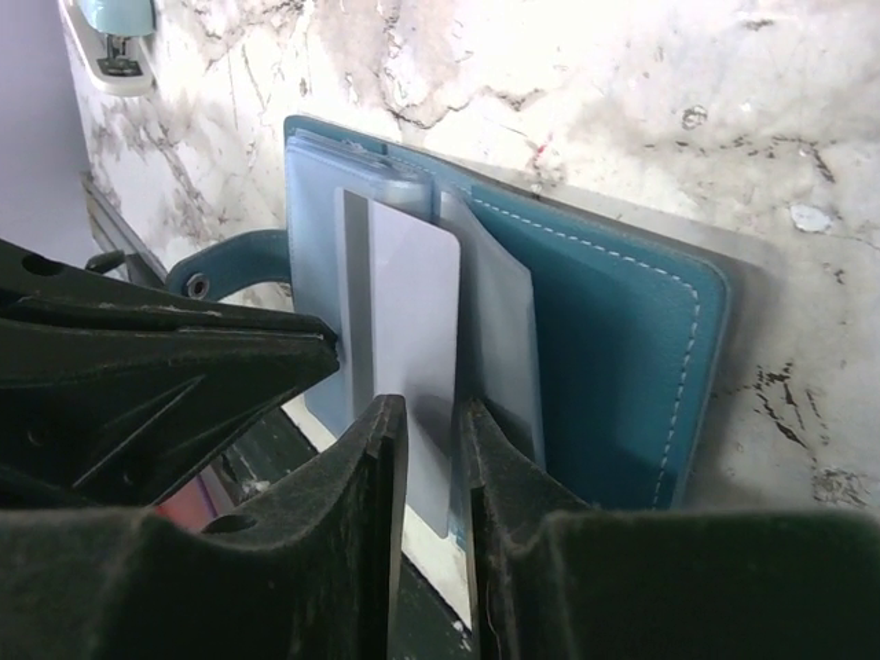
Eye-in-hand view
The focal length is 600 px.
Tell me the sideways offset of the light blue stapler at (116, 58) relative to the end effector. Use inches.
6.7 inches left
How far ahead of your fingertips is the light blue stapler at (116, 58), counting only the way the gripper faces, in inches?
8.9 inches
